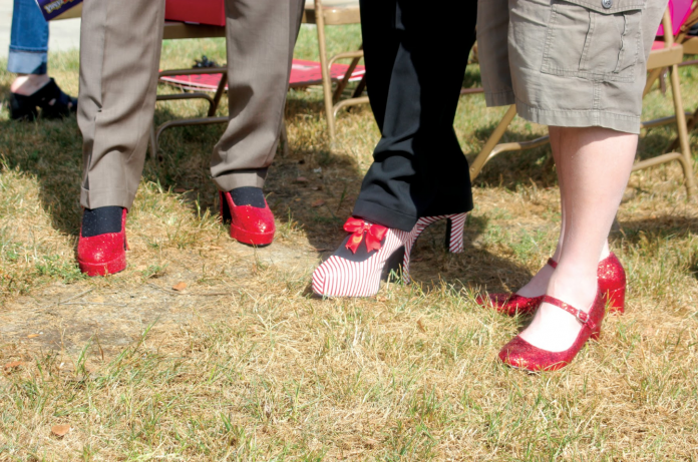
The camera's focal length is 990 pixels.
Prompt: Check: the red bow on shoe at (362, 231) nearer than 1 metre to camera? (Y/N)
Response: N

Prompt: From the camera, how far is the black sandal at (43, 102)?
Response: 3.03 metres

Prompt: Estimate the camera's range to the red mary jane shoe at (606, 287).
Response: 1.72 metres

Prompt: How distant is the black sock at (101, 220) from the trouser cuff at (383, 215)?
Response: 0.54 metres

